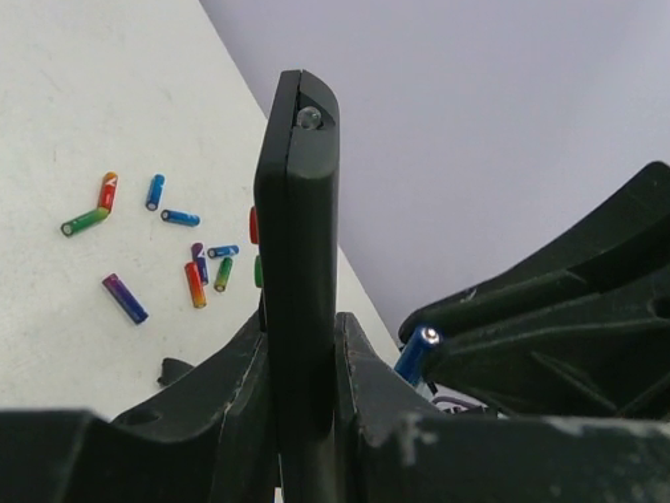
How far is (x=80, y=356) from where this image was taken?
0.34m

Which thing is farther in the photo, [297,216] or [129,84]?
[129,84]

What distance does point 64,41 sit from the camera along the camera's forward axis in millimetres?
484

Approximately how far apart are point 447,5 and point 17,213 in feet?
2.04

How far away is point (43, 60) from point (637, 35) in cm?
68.9

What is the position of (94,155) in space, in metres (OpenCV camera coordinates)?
(-0.208, -0.083, 0.446)

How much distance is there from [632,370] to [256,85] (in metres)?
0.76

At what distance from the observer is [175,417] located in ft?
0.24

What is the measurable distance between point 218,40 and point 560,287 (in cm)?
74.5

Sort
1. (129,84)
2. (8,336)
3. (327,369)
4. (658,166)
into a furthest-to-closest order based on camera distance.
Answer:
(129,84) → (8,336) → (658,166) → (327,369)

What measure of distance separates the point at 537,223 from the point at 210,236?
47.4 cm

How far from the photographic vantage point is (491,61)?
732 millimetres

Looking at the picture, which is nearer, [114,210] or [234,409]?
[234,409]

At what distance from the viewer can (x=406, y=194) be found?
806mm

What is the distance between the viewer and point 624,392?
0.607 feet

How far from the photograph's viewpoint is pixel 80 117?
1.487 feet

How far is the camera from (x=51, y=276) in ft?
1.15

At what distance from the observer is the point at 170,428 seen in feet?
0.22

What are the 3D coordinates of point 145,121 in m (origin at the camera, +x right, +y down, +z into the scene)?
(-0.196, -0.134, 0.534)

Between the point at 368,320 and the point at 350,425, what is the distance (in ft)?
2.33

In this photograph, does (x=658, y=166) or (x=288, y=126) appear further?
(x=658, y=166)

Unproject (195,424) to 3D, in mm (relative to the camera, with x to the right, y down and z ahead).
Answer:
(-19, 24, 71)

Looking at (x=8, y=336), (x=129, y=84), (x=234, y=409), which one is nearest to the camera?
(x=234, y=409)
